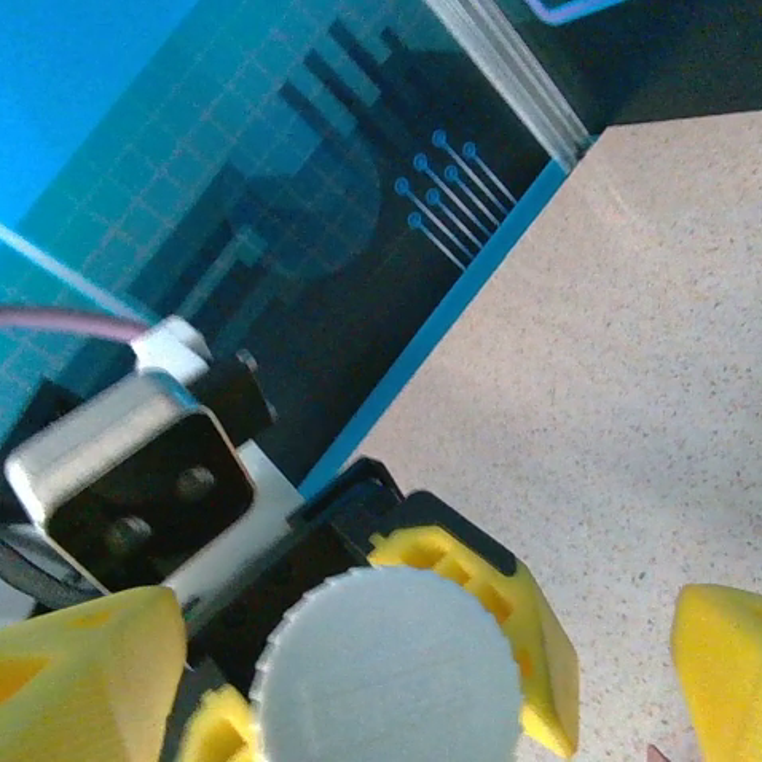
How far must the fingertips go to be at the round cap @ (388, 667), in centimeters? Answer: About 1.0cm from the round cap @ (388, 667).
